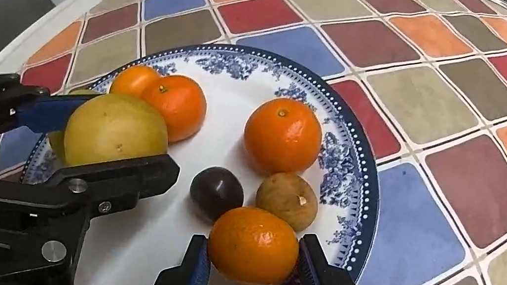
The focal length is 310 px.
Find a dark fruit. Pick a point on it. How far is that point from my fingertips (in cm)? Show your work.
Where the fingertips would meet: at (256, 245), depth ≈ 12.9 cm
Dark fruit: at (216, 193), depth ≈ 13.6 cm
Forward = object depth − fingertip depth = 13.6 − 12.9 = 0.7 cm
Right of the fingertips ≈ -1.8 cm
Down from the fingertips ≈ -2.2 cm
Straight-line distance = √(forward² + right² + down²) = √(0.7² + (-1.8)² + (-2.2)²) = 2.9 cm
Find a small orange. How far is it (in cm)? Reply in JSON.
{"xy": [253, 246], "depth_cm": 10.7}
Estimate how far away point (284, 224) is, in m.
0.117
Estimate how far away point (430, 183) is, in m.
0.154
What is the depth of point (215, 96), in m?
0.196
